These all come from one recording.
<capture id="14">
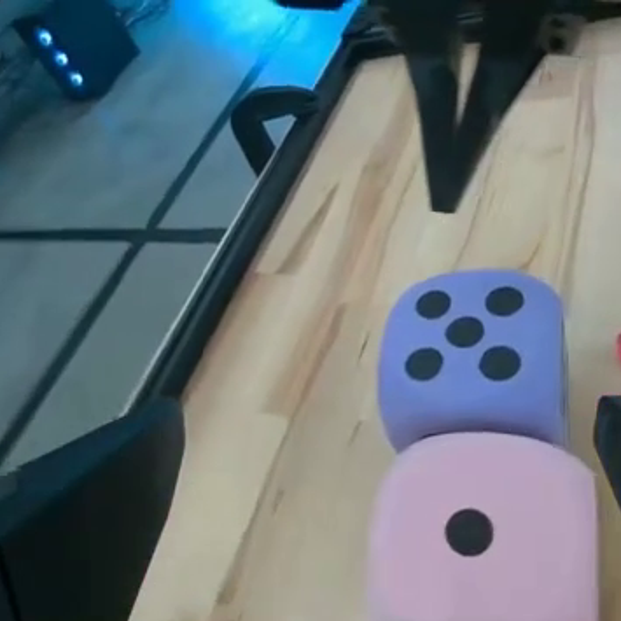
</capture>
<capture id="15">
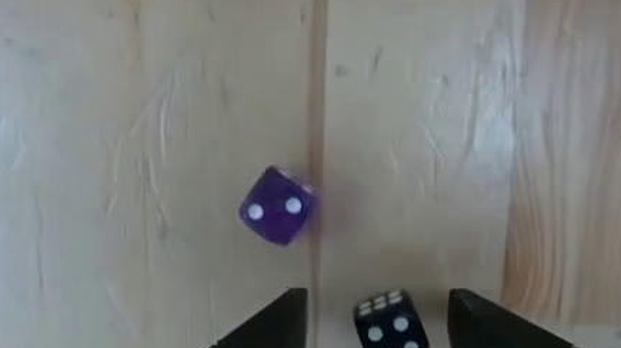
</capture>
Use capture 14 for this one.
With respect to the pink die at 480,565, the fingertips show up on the left side of the frame.
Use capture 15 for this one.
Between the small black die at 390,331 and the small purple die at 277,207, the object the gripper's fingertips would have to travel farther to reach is the small purple die.
